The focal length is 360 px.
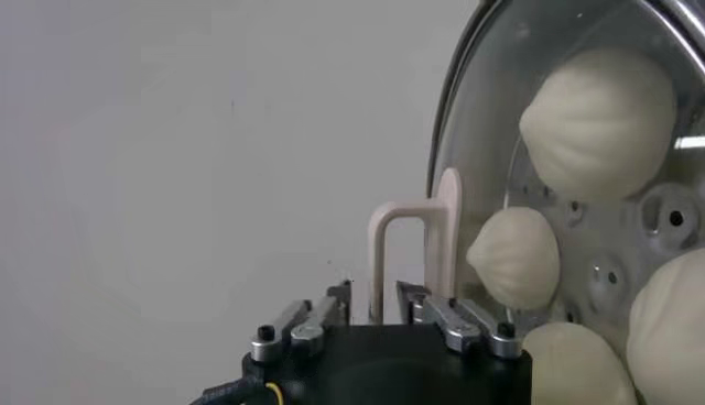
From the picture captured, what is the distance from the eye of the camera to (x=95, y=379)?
0.534 metres

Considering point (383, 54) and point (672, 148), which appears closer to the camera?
point (672, 148)

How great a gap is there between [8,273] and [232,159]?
366 millimetres

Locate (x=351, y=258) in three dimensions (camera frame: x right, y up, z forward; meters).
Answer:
(-0.006, -0.076, 0.530)

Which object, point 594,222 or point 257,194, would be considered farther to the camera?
point 257,194

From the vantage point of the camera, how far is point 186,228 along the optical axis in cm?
51.8

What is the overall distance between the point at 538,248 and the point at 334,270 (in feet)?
1.095

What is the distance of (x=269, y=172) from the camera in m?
0.515

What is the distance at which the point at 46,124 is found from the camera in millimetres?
502

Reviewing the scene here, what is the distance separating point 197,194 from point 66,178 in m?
0.187

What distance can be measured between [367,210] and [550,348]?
1.124 feet

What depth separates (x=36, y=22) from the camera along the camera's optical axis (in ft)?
1.607

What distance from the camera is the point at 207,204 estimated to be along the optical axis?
20.28 inches

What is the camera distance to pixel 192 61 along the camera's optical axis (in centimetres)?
49.7

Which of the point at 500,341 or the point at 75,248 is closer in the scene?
the point at 500,341

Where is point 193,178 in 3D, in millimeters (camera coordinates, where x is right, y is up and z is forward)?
(-231, 38, 512)

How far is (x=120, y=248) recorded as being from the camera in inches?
20.45
